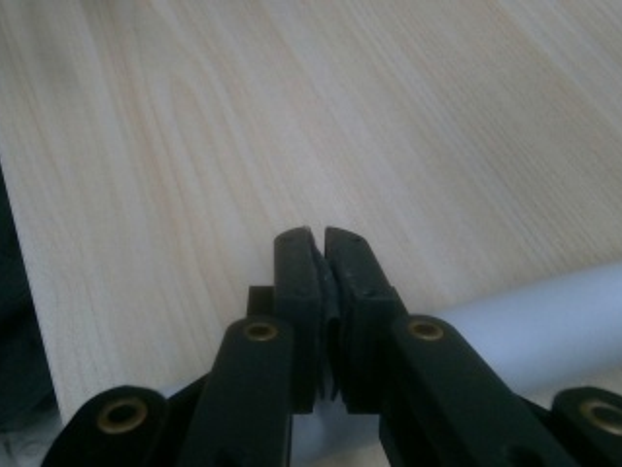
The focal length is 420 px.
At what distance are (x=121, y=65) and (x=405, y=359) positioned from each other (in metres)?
0.146

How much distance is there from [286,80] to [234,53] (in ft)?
0.077

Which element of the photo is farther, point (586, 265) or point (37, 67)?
point (37, 67)

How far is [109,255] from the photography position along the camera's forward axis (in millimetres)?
125

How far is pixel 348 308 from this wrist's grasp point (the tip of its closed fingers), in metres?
0.038

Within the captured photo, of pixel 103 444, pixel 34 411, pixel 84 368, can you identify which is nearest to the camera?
pixel 103 444

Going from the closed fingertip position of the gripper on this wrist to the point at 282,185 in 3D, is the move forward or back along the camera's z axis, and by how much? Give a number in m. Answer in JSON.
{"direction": "forward", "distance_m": 0.023}

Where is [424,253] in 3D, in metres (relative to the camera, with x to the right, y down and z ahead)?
(0.034, 0.006, 0.129)

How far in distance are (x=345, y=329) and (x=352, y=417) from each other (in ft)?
0.074

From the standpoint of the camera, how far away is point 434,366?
0.205 feet

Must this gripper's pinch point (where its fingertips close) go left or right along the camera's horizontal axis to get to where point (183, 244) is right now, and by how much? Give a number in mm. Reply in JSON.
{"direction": "left", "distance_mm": 39}

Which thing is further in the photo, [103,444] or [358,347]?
[358,347]

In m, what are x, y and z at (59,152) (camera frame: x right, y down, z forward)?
(-0.086, -0.028, 0.137)

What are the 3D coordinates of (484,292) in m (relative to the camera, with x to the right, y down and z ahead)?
(0.050, 0.017, 0.126)

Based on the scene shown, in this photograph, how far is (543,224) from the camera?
13.4 cm

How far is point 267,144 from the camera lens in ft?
0.462

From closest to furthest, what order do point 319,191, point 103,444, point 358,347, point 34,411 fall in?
point 103,444 < point 358,347 < point 319,191 < point 34,411

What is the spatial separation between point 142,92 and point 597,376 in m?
0.158

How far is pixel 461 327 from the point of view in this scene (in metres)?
0.093

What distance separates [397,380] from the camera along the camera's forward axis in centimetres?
6.7

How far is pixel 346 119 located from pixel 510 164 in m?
0.055

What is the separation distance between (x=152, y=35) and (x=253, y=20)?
3.9 cm

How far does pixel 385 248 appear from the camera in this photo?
5.10 inches

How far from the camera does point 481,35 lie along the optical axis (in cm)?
16.0

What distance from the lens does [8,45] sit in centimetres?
15.3

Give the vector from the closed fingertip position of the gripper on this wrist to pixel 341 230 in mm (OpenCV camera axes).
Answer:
(7, -7, -13)

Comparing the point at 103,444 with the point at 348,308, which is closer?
the point at 103,444
